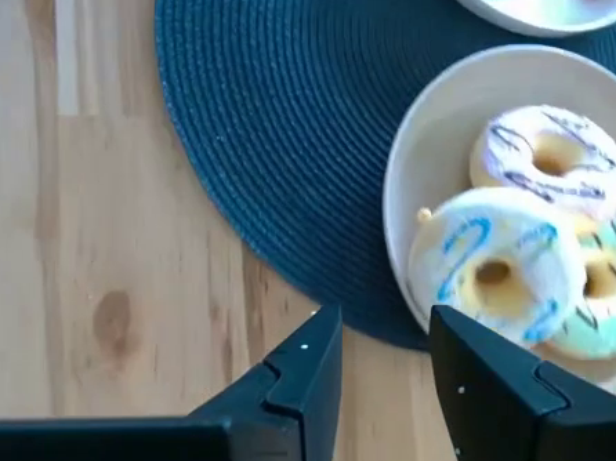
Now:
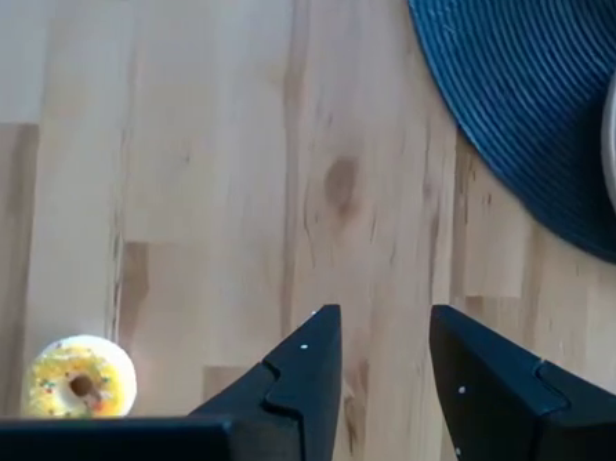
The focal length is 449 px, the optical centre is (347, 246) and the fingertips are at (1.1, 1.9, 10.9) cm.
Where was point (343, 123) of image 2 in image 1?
[109, 255]
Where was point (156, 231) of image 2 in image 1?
out of view
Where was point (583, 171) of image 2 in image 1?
[383, 265]
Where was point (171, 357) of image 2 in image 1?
out of view
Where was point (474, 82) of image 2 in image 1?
[252, 187]
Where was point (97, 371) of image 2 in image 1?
out of view
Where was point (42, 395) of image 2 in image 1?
out of view
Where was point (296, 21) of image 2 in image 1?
[45, 154]
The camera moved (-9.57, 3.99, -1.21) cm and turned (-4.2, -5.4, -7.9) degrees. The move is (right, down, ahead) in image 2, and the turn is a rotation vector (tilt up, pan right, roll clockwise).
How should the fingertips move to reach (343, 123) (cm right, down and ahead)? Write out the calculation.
In image 1: (109, 255)
Lens distortion: small
With the camera's turn undone = (109, 255) rotated by (4.2, 5.4, 7.9) degrees = (163, 194)
Disparity in x = 163 - 343 = -180 px
Pixels from centre = 163 - 347 = -184 px
Depth = (focal length × move right - pixels from centre × move ahead) / disparity = (449 × (-9.57) - (-184) × (-1.21)) / (-180) = (-4296.93 - 222.64) / (-180) = -4519.57 / (-180) = 25.1 cm
Right of the camera = (x - centre x) × depth / focal length = (343 - 347) × 25.1 / 449 = -0.2 cm
Down from the camera = (y - centre y) × depth / focal length = (123 - 246) × 25.1 / 449 = -6.9 cm
Offset = (right, down, depth) - fingertips = (-0.2, -6.9, 25.1) - (1.1, 1.9, 10.9) = (-1.3, -8.8, 14.2) cm
Between the fingers? no
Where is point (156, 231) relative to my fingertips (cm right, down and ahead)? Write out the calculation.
In image 1: out of view, so can't triangulate
Depth by eye ≈ 23.5 cm
Right of the camera = (x - centre x) × depth / focal length = (156 - 347) × 23.5 / 449 = -10.0 cm
Down from the camera = (y - centre y) × depth / focal length = (231 - 246) × 23.5 / 449 = -0.8 cm
Offset = (right, down, depth) - fingertips = (-10.0, -0.8, 23.5) - (1.1, 1.9, 10.9) = (-11.1, -2.7, 12.6) cm
Between the fingers? no
